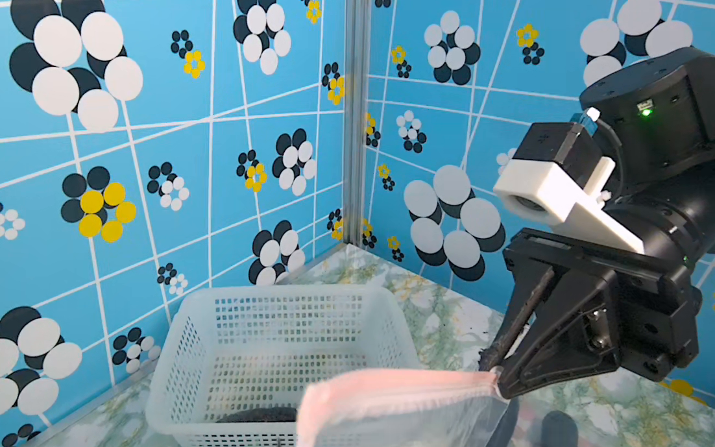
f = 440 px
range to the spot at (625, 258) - 28.9 cm
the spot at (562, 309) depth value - 28.3 cm
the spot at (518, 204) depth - 28.0 cm
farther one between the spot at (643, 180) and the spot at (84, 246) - the spot at (84, 246)
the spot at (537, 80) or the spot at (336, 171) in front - the spot at (537, 80)
